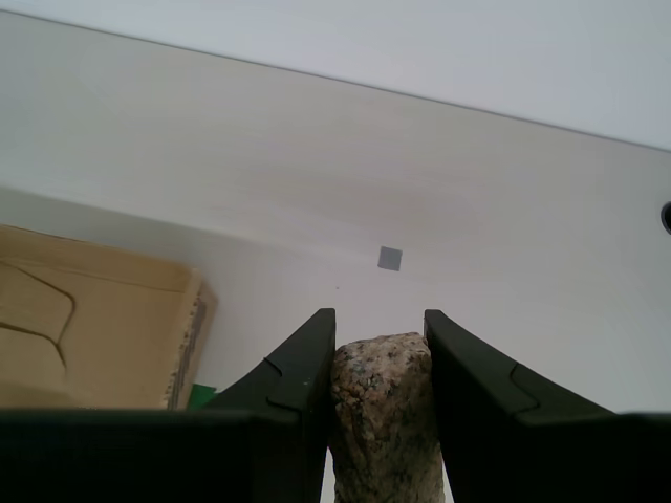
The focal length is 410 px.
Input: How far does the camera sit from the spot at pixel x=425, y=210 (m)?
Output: 0.486
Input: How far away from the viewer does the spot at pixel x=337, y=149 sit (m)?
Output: 0.508
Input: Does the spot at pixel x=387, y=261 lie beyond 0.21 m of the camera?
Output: Yes
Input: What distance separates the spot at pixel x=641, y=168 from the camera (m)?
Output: 0.536
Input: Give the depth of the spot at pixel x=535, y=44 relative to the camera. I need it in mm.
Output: 455
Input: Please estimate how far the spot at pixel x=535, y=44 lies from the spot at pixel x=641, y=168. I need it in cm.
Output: 23.3
